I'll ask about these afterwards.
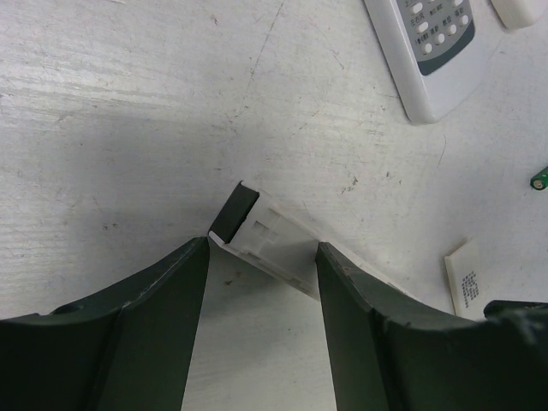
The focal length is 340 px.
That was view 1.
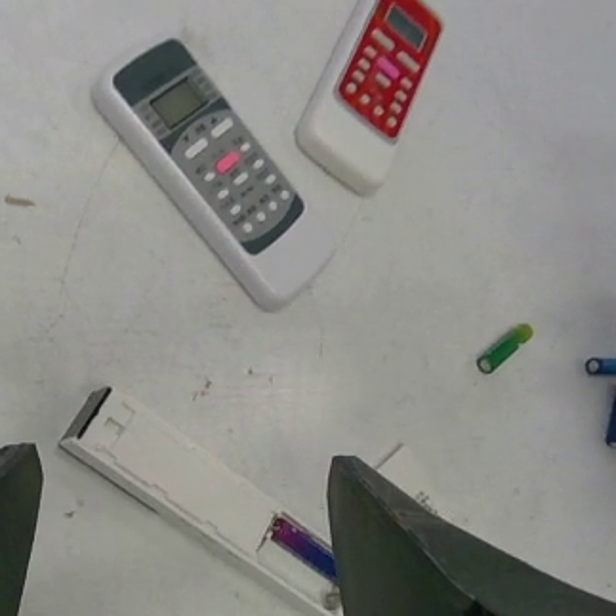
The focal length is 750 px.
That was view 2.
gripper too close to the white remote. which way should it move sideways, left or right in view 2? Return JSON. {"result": "right"}
